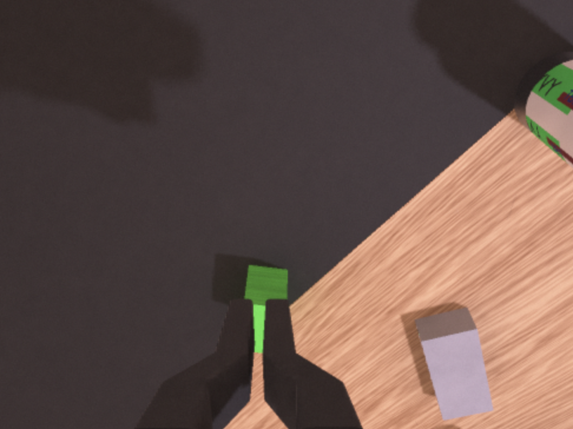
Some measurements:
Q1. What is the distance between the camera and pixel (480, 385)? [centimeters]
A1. 33.6cm

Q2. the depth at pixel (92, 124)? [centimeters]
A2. 26.7cm

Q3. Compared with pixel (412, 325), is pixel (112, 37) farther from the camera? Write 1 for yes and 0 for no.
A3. 0

